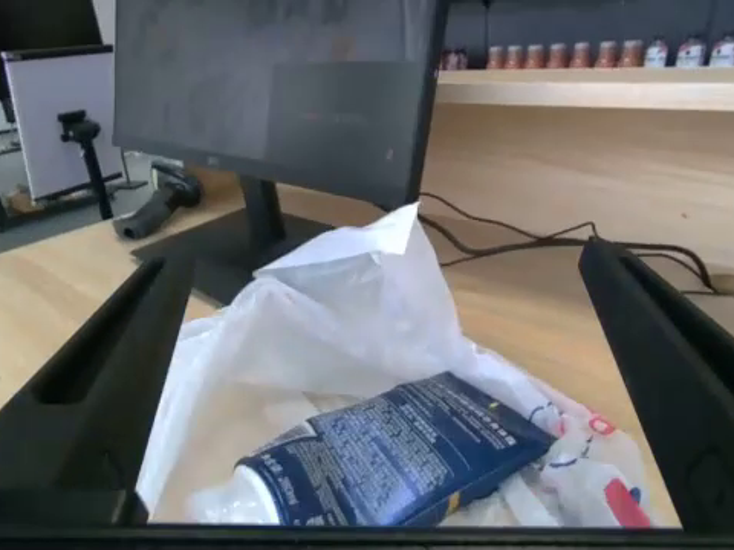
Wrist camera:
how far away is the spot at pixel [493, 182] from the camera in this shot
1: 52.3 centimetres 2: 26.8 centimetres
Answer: 1
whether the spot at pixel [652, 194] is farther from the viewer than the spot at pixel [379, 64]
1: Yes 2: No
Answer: 1
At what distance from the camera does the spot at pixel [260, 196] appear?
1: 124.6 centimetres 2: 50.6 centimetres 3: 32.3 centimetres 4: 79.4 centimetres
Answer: 2
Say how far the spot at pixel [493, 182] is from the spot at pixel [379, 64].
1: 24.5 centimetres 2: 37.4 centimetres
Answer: 1
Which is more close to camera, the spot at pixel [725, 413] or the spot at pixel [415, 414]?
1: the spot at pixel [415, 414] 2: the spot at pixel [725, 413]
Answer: 2
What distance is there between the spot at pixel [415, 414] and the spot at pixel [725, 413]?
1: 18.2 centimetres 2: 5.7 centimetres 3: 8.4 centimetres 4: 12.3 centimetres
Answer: 1
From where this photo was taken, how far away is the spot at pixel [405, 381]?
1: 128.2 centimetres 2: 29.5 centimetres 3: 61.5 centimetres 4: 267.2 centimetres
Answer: 2
